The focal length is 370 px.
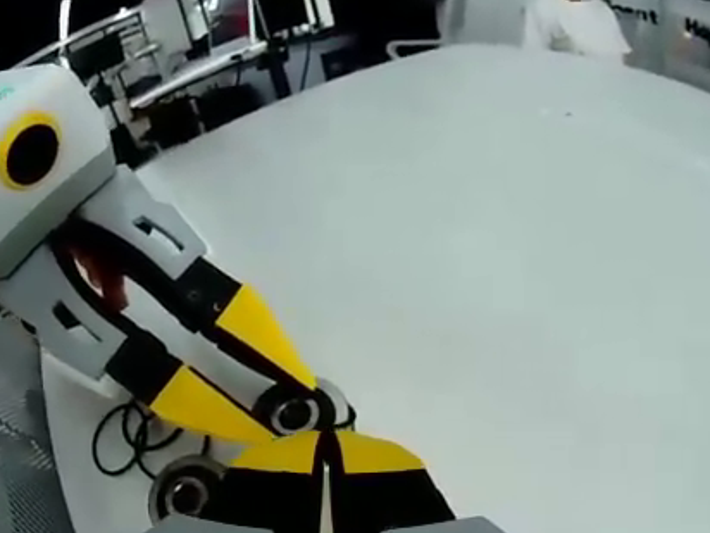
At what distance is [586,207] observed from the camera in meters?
0.236

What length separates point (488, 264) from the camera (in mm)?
210

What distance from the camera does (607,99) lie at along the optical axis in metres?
0.430

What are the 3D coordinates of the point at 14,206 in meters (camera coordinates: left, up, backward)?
(0.116, 0.019, -0.083)

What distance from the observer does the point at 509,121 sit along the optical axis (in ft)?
1.248

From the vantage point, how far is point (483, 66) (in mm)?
630

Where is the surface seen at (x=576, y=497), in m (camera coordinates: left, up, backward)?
(-0.088, -0.091, -0.102)

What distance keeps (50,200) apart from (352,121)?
398 mm

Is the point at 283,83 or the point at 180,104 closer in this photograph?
the point at 283,83

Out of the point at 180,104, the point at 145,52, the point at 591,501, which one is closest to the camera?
the point at 591,501

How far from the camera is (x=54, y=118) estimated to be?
8.6cm

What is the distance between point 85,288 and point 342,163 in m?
0.273

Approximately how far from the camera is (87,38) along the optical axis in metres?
3.088

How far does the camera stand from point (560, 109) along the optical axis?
1.320ft

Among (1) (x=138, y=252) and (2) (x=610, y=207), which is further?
(2) (x=610, y=207)

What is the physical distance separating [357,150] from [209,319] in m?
0.280

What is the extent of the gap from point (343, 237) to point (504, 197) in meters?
0.127
